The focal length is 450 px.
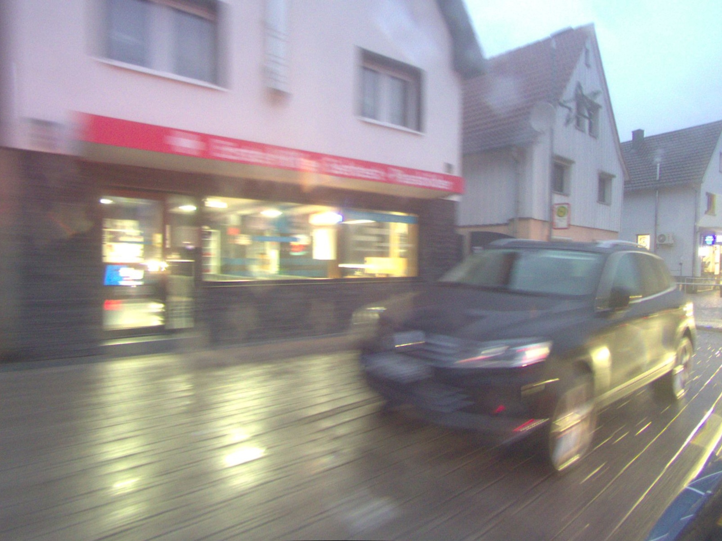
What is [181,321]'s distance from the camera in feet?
23.2

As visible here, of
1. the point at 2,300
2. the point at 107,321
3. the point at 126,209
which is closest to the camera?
the point at 2,300

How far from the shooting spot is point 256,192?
286 inches

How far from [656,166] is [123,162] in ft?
111

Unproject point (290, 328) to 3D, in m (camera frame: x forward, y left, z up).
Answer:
(7.60, 1.21, -0.95)

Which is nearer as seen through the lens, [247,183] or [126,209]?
[126,209]

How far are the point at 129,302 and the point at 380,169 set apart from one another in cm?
448

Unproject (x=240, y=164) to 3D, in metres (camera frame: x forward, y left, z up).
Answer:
(6.49, 1.77, 1.49)

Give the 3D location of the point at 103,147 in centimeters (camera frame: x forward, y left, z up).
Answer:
(542, 321, 147)

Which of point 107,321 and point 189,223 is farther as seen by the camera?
point 189,223

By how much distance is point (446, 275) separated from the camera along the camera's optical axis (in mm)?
5051

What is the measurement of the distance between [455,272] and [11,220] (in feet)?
17.9

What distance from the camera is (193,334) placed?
269 inches

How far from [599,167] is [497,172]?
5090 mm

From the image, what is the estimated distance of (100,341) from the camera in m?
5.98

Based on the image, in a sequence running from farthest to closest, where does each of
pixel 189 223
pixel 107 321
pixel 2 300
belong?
pixel 189 223, pixel 107 321, pixel 2 300

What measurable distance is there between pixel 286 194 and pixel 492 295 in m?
4.70

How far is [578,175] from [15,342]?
54.6 ft

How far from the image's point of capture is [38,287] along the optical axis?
18.0 feet

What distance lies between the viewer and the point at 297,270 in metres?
7.83

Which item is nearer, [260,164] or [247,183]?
[260,164]

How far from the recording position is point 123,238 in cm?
655

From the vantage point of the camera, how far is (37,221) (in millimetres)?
5515
